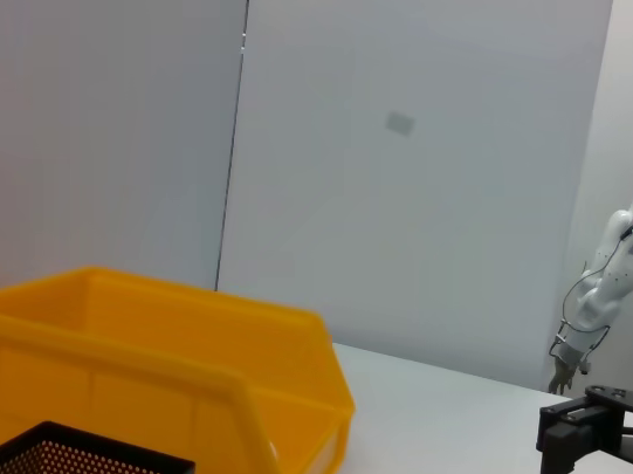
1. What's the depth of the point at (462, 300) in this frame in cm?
That's 83.0 cm.
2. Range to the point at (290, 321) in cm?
Depth: 49.5 cm.
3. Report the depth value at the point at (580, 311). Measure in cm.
I'd say 190.4 cm.
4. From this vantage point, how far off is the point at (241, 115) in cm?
Approximately 87.4 cm.
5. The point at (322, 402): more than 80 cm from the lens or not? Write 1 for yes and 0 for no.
0
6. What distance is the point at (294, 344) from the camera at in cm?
It's 49.6 cm away.
